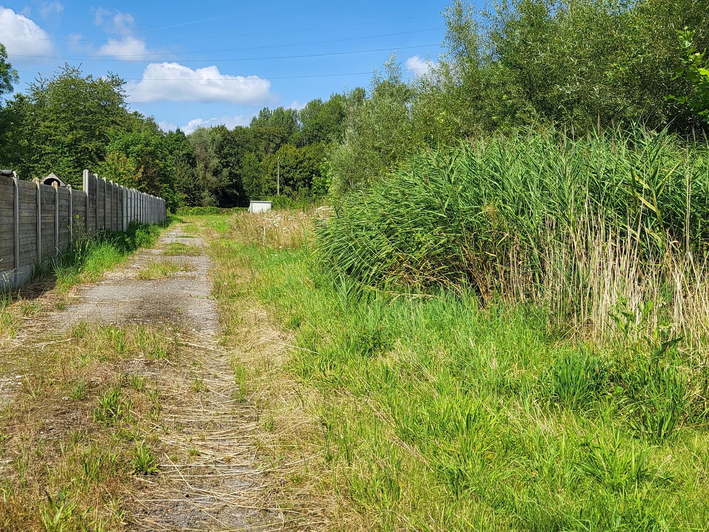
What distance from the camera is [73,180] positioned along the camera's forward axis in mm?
33009

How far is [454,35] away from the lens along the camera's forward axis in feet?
63.9

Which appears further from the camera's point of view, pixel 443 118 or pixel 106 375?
pixel 443 118

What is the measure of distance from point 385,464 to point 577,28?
528 inches

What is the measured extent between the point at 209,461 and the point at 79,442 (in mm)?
845

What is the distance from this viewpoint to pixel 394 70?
28.7m

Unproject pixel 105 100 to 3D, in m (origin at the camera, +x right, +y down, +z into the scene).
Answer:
(-24.41, -16.22, 52.16)

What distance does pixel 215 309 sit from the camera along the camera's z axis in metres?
8.28

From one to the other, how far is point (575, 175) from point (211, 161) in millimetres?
69076

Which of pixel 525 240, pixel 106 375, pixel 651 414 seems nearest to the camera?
pixel 651 414

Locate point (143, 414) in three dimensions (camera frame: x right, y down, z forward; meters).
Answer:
(-1.56, 1.09, 4.01)

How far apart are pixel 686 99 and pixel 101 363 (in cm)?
1219

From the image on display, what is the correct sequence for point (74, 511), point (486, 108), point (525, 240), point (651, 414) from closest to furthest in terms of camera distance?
point (74, 511)
point (651, 414)
point (525, 240)
point (486, 108)

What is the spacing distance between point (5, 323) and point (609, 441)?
638 cm

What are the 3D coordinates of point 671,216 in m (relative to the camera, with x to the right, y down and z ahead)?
(2.97, -0.46, 5.17)

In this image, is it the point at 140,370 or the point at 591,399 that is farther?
the point at 140,370

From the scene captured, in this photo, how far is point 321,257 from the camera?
29.6ft

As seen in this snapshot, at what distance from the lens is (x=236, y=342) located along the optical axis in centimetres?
632

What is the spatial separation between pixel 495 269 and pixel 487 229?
46 centimetres

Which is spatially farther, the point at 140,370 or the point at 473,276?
the point at 473,276

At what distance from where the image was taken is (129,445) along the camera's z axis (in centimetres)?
348

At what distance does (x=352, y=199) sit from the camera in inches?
365

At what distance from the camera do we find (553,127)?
265 inches
